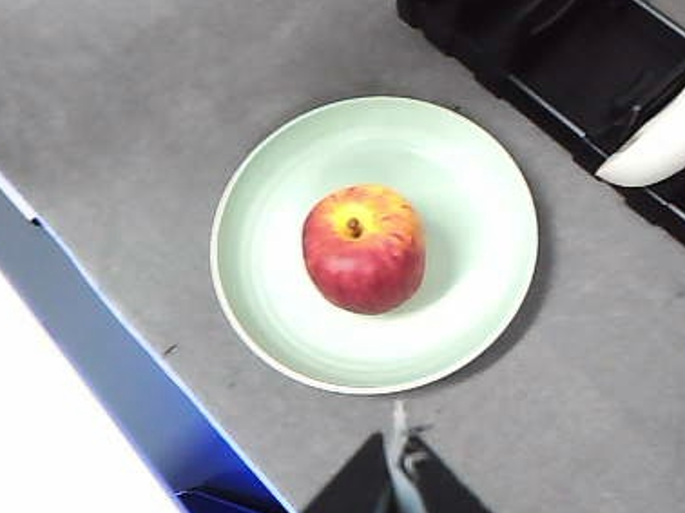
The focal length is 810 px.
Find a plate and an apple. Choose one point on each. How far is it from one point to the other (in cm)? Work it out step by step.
Plate: pixel (475, 252), depth: about 50.9 cm
Apple: pixel (363, 247), depth: about 44.8 cm
Offset across the image: about 6.8 cm
Depth offset = 50.9 - 44.8 = 6.1 cm
Total distance = sqrt(offset across the image^2 + depth offset^2) = sqrt(6.8^2 + 6.1^2) = 9.1 cm
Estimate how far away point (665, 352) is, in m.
0.486
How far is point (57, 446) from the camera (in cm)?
48.7
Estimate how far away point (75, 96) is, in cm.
58.0
